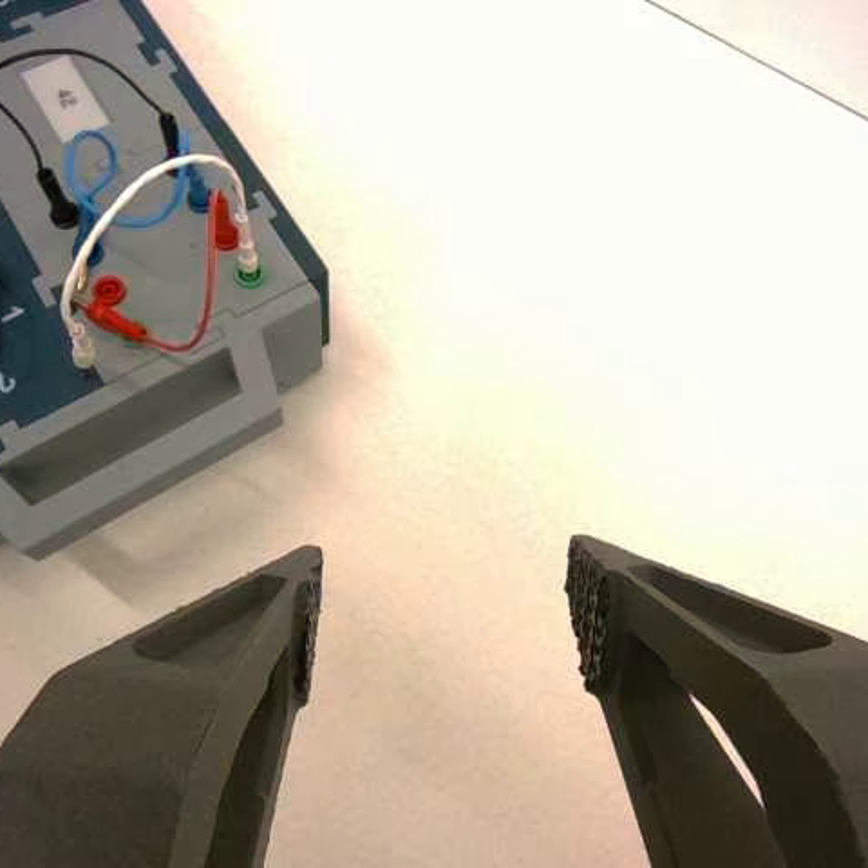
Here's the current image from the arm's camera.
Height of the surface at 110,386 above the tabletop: 86mm.
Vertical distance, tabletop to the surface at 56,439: 84mm.
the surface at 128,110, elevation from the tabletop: 86mm.
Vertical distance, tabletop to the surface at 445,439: 0mm.
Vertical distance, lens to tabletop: 389mm.
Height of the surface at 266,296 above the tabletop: 85mm.
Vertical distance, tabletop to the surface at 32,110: 86mm.
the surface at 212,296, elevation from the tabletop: 87mm.
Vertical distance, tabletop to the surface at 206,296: 87mm.
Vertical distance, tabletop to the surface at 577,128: 0mm.
